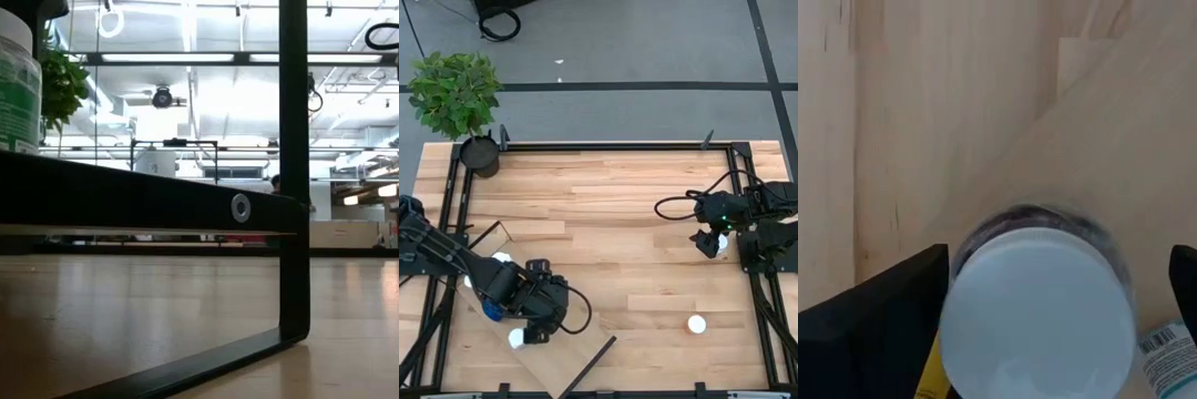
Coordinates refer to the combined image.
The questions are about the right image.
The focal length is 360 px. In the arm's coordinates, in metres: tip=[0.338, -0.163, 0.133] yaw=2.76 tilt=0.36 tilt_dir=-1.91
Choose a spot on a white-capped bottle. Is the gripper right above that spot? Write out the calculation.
White-capped bottle: pixel (1036, 316)
Where the gripper would land: (1066, 265)
Offset right in the image ~ -0.008 m
Offset up in the image ~ -0.009 m
Image right, in the arm's axes = (cos(yaw), sin(yaw)) = (cos(2.76), sin(2.76)) = (-0.928, 0.372)
Image up, in the arm's axes = (-sin(yaw), cos(yaw)) = (-0.372, -0.928)
Move = offset right * image right + offset up * image up = -0.008 * (-0.928, 0.372) + (-0.009) * (-0.372, -0.928) = (0.011, 0.005) m
New position = tip + move = (0.338, -0.163) + (0.011, 0.005) = (0.349, -0.158) m
Distance to move = sqrt(0.011**2 + 0.005**2) = 0.012 m
Lined up (within 0.02 m)? 0.012 < 0.02, so yes
